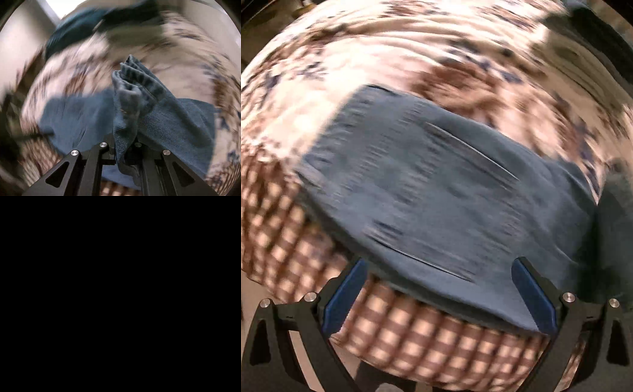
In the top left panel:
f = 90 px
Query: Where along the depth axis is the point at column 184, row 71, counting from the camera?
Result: 18.8 centimetres
